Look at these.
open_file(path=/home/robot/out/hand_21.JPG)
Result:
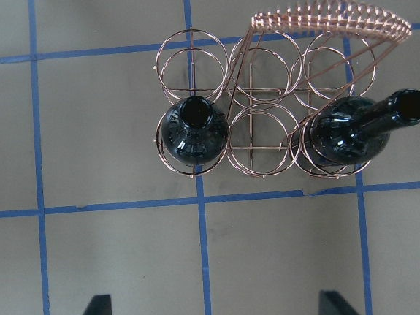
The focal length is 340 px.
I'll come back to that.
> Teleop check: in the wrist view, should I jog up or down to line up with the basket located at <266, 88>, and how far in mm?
up by 156
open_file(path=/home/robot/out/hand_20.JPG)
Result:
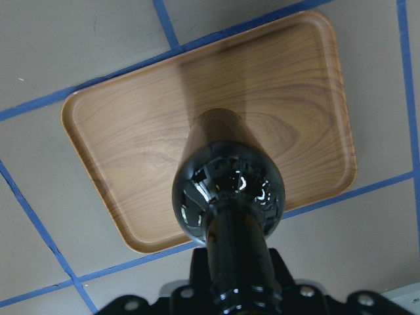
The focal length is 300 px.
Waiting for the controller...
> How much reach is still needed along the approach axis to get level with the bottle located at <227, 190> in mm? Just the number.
17
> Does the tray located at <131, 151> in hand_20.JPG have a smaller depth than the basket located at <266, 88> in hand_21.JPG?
Yes.
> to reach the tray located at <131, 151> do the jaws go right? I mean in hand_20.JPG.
No.
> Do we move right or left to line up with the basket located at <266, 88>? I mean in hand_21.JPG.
right
